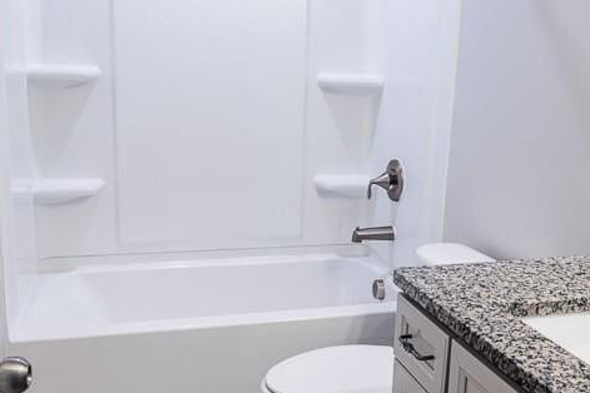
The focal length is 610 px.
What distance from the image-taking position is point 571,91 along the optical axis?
1.70m

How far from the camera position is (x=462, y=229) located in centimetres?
226

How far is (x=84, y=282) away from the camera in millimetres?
2679

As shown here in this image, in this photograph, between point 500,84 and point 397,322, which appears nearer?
point 397,322

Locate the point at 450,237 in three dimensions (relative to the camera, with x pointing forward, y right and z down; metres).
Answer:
(2.34, 0.59, 0.16)

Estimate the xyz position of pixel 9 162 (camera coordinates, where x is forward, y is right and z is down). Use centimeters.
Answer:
(208, -99, -12)

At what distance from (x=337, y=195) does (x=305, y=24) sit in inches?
33.4

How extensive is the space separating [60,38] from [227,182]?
0.96 meters

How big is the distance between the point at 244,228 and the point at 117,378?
1065mm

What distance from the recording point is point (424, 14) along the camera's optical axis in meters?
2.48

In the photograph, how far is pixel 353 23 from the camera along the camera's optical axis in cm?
295

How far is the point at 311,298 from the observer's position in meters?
3.03

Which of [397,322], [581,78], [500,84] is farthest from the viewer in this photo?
[500,84]

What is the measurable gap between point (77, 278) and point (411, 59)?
174 cm

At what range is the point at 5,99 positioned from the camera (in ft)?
6.65

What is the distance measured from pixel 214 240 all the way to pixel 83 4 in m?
1.21

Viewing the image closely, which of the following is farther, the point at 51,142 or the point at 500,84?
the point at 51,142

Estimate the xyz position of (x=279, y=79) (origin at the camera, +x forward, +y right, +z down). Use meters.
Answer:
(2.89, -0.07, -0.55)

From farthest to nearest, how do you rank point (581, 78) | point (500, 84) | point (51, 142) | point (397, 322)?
point (51, 142)
point (500, 84)
point (581, 78)
point (397, 322)

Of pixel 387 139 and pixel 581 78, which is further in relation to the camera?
pixel 387 139

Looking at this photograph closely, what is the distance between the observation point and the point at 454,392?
117 centimetres

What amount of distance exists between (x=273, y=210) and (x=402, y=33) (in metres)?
1.02

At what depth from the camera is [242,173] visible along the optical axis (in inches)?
115
